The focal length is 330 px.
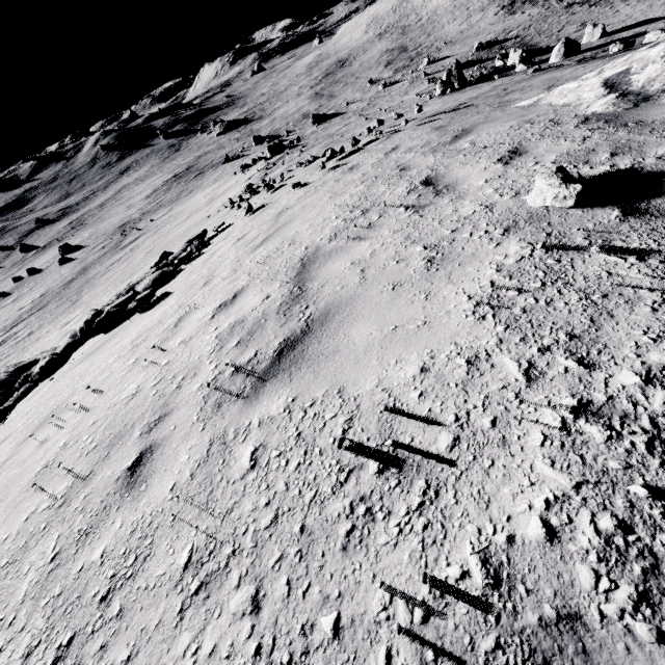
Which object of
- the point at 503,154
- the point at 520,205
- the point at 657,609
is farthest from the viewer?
the point at 503,154

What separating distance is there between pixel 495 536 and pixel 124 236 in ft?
136

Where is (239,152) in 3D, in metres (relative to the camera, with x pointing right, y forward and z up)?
(-14.27, 51.03, 27.67)

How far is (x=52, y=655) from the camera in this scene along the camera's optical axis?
163cm

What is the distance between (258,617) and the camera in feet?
4.44

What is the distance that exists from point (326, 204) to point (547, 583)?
238 inches

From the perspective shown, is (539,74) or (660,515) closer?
(660,515)

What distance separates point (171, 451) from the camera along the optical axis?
246 cm

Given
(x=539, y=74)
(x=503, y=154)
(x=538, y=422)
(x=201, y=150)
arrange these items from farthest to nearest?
(x=201, y=150)
(x=539, y=74)
(x=503, y=154)
(x=538, y=422)

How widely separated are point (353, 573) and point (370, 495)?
309 millimetres

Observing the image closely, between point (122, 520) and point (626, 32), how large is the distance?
127 feet

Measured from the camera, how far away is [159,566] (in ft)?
5.73

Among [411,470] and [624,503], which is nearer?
[624,503]

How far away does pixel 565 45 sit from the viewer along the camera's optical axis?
70.3 feet

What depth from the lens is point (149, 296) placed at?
24.1 feet

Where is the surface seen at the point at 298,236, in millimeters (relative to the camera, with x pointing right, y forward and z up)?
(-537, 5289, 1529)

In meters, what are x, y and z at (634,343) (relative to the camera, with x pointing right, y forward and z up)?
(1.43, 1.57, -0.05)

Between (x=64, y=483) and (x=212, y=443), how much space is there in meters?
1.55

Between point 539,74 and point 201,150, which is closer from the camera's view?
point 539,74

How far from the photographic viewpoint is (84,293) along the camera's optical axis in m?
23.8

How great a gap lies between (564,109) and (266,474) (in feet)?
22.1

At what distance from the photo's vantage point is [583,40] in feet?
85.8

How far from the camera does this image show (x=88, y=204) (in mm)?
69562
